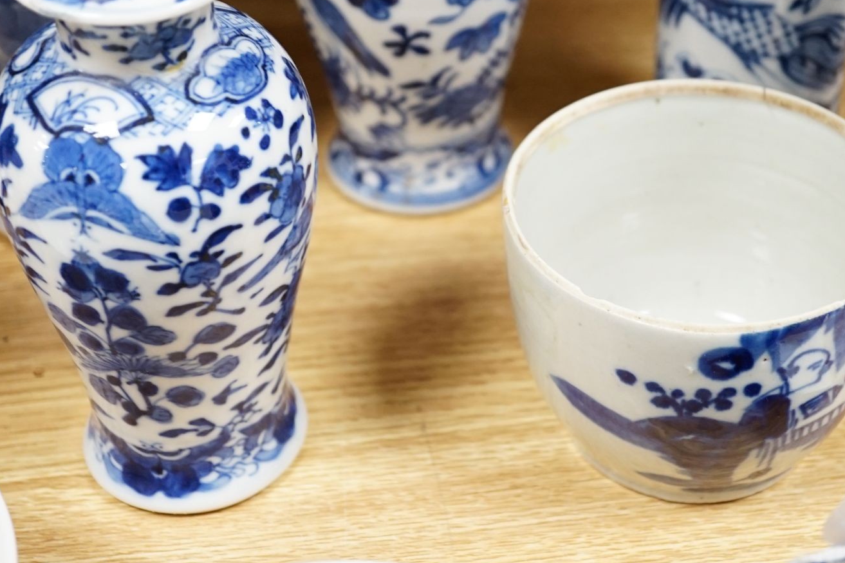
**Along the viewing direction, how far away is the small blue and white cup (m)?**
0.554 m

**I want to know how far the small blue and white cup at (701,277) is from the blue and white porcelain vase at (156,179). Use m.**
0.171 m

